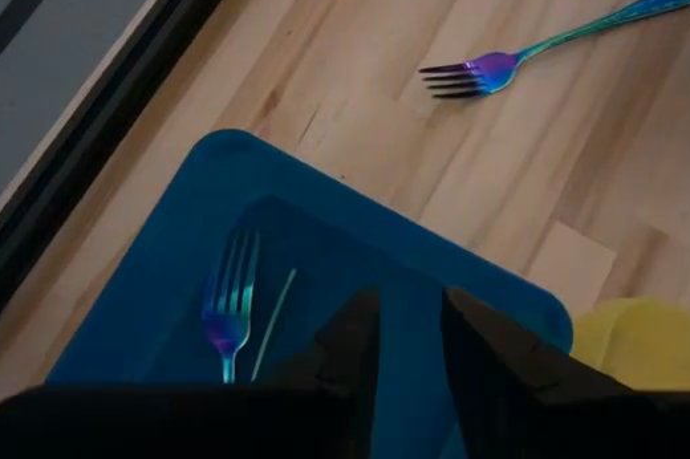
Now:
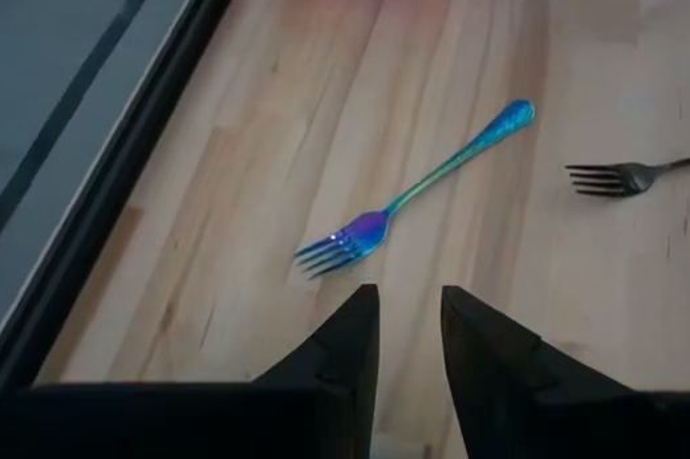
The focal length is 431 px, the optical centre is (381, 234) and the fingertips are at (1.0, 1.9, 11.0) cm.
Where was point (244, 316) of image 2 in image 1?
[350, 121]
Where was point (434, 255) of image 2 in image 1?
[555, 112]
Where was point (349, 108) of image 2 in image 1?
out of view
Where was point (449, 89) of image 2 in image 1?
out of view
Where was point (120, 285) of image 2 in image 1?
[226, 56]
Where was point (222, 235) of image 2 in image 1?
[340, 33]
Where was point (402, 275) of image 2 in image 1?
[518, 121]
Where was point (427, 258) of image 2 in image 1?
[547, 113]
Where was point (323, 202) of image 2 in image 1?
[452, 28]
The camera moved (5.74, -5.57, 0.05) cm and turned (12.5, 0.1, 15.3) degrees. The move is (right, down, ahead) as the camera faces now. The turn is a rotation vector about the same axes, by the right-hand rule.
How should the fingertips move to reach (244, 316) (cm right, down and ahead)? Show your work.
Same point in image 1: (350, 121)
Lens distortion: small
With the camera's turn undone = (350, 121) rotated by (-12.5, -0.1, -15.3) degrees = (335, 228)
Disparity in x = 335 - 244 = 91 px
Pixels from centre = 335 - 381 = -46 px
Depth = (focal length · move right - pixels from centre · move ahead) / disparity = (431 · 5.74 - (-46) · 0.05) / 91 = (2473.94 - (-2.3)) / 91 = 2476.24 / 91 = 27.2 cm
Right of the camera = (x - centre x) · depth / focal length = (244 - 381) · 27.2 / 431 = -8.6 cm
Down from the camera = (y - centre y) · depth / focal length = (316 - 234) · 27.2 / 431 = 5.2 cm
From the fingertips = (right, down, depth) - fingertips = (-8.6, 5.2, 27.2) - (1.0, 1.9, 11.0) = (-9.6, 3.3, 16.2) cm
Would closing now pinch that exact spot? no
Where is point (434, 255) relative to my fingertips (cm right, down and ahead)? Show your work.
Same point in image 1: (555, 112)
Lens distortion: small
With the camera's turn undone = (555, 112) rotated by (-12.5, -0.1, -15.3) degrees = (522, 169)
Disparity in x = 522 - 434 = 88 px
Pixels from centre = 522 - 381 = 141 px
Depth = (focal length · move right - pixels from centre · move ahead) / disparity = (431 · 5.74 - 141 · 0.05) / 88 = (2473.94 - 7.05) / 88 = 2466.89 / 88 = 28.0 cm
Right of the camera = (x - centre x) · depth / focal length = (434 - 381) · 28.0 / 431 = 3.4 cm
Down from the camera = (y - centre y) · depth / focal length = (255 - 234) · 28.0 / 431 = 1.4 cm
From the fingertips = (right, down, depth) - fingertips = (3.4, 1.4, 28.0) - (1.0, 1.9, 11.0) = (2.4, -0.5, 17.0) cm
Would closing now pinch that exact spot? no
